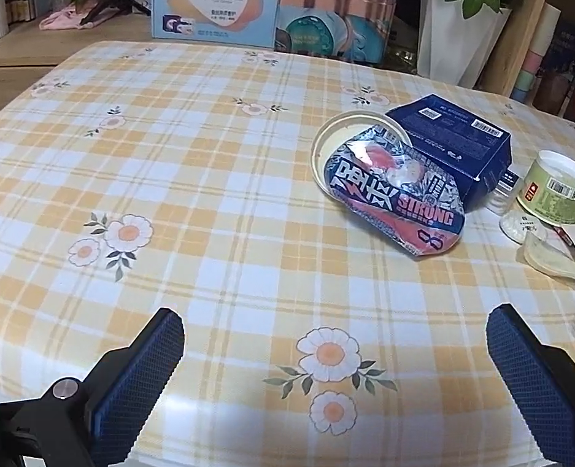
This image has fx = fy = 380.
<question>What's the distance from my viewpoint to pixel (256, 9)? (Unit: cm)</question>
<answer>Its depth is about 62.2 cm.</answer>
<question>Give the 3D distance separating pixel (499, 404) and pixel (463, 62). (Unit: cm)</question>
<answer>About 60.1 cm apart.</answer>
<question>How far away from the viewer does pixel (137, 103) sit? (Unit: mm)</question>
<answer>The camera is 417 mm from pixel (137, 103).</answer>
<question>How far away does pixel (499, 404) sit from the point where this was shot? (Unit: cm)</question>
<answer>That's 19.9 cm.</answer>
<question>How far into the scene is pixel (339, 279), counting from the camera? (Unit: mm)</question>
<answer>266 mm from the camera.</answer>
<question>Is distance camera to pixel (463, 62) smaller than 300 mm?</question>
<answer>no</answer>
